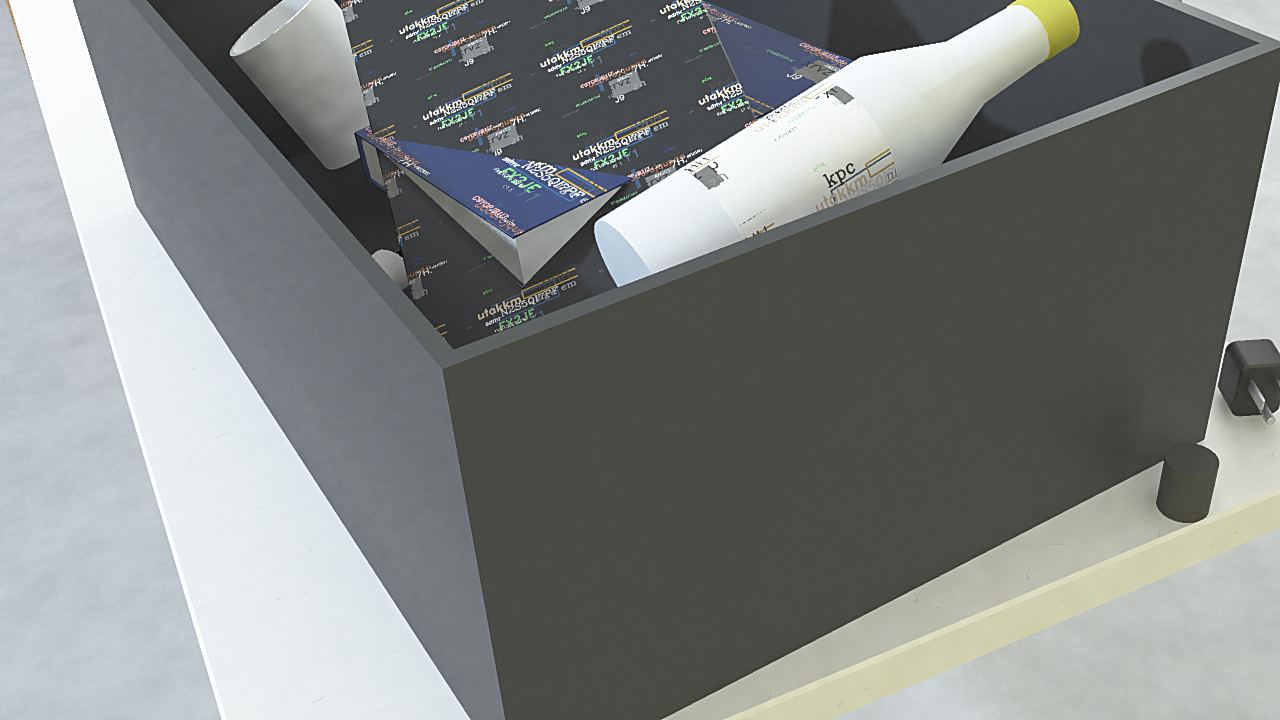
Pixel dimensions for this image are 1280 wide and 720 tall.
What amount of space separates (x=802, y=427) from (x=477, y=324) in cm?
16.7

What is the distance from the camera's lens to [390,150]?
0.73 m

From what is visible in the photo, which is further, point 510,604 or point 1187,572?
point 1187,572

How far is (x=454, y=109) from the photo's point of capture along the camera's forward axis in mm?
740

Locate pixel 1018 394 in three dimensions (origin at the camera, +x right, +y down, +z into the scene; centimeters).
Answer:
(16.9, 1.5, 65.5)

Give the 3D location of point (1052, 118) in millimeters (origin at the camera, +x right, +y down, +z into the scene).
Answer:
(215, -126, 764)

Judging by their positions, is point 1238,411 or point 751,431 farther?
point 1238,411

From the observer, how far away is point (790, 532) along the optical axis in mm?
618

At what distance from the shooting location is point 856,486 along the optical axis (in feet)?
2.05

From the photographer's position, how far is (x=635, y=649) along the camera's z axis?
23.73 inches

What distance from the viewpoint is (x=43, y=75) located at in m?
1.23

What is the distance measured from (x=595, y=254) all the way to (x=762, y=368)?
0.454ft

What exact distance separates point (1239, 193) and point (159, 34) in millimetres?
518

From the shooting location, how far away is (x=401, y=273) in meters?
0.90

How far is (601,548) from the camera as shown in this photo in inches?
22.12

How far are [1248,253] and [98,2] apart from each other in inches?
63.71

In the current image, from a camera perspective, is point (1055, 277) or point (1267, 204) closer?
point (1055, 277)
